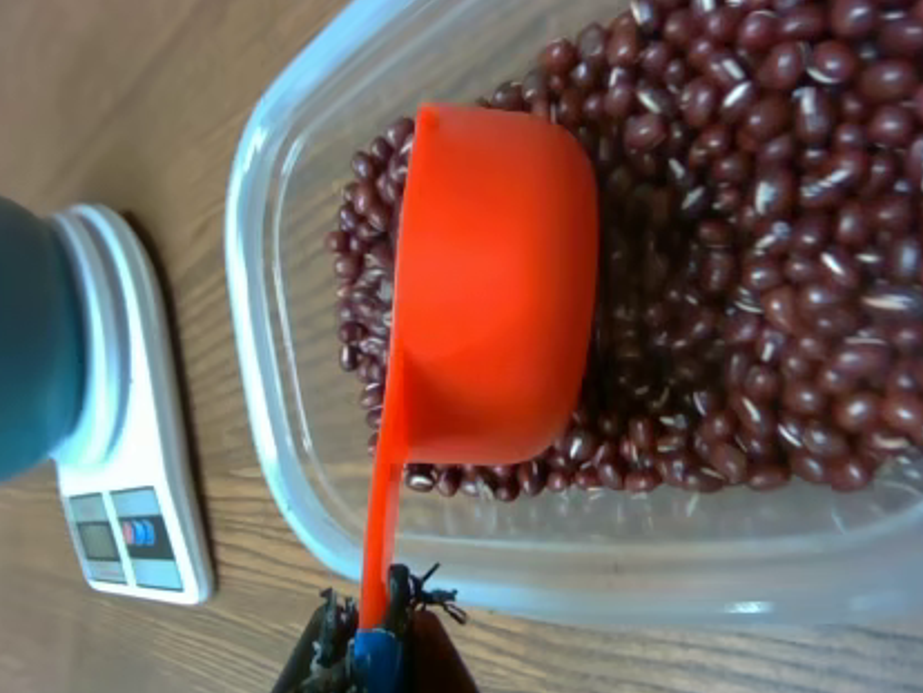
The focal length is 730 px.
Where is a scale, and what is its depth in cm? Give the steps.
Pixel: (123, 457)
Endpoints: (77, 205), (147, 598)
Size in the image = sqrt((147 - 77)^2 + (598 - 205)^2) = 399 px
Real size: about 21.5 cm
Distance from the camera = focal length * real size / size in the image = 730 * 21.5 / 399 = 39.3 cm
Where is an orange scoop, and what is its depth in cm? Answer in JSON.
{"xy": [496, 268], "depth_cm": 11.0}
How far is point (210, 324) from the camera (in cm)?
34.5
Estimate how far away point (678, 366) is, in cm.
13.8
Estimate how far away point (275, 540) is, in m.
0.319
